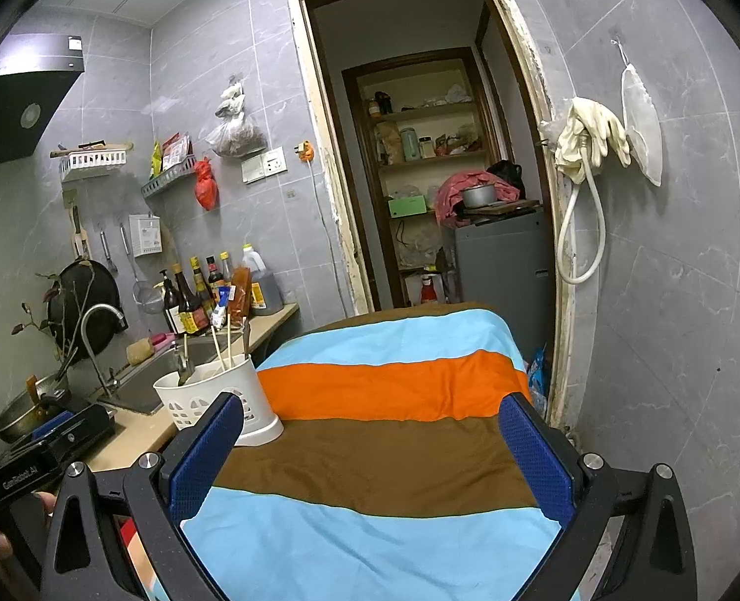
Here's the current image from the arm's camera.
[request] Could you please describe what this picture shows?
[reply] A gripper's two blue-padded fingers are in a grey-tiled kitchen, facing a striped cloth, with a sink and bottles on the counter to the left and a doorway leading to cluttered shelves behind.
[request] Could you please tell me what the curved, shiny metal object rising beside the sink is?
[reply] It is a faucet.
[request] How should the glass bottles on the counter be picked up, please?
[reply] Gently and upright, with a steady grip.
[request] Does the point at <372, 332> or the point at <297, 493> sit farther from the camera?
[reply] The point at <372, 332>.
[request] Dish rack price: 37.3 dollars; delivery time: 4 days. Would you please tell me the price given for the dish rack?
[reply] 37.3 dollars
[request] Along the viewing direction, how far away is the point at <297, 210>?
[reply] About 95.7 cm.
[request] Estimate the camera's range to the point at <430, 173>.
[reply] About 205.7 cm.
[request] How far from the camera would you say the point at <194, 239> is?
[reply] About 106.9 cm.
